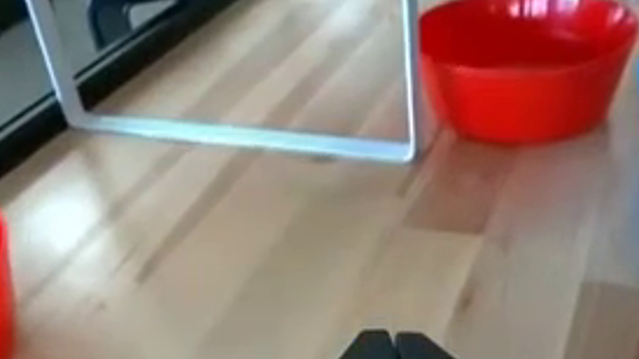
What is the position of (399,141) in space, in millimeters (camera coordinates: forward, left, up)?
(403, -42, 20)

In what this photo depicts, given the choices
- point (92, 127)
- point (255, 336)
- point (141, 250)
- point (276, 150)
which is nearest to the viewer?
point (255, 336)

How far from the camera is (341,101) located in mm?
454

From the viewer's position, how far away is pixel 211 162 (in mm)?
411

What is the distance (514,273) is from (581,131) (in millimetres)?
116

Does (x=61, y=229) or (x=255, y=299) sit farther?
(x=61, y=229)

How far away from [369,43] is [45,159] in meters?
0.225

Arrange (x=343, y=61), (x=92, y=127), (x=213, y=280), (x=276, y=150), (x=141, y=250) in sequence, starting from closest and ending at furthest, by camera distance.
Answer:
(x=213, y=280), (x=141, y=250), (x=276, y=150), (x=92, y=127), (x=343, y=61)

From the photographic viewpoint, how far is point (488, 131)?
0.380 m

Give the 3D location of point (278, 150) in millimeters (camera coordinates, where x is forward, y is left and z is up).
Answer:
(413, 22, 15)

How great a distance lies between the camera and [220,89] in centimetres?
48.8

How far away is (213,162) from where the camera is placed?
410 millimetres

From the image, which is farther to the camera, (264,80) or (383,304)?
(264,80)

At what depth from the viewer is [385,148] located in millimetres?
389

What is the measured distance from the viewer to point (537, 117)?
1.203 feet

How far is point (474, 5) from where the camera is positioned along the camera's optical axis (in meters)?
0.435

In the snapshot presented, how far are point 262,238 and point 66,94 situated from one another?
0.193 meters

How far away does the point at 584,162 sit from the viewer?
0.361 m

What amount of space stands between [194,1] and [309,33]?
9.9 centimetres

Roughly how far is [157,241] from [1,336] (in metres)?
0.087

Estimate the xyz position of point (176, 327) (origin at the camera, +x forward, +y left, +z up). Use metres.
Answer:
(0.299, 0.057, -0.059)

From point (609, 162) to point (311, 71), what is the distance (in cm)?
20.8

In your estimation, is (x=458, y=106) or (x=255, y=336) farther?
(x=458, y=106)
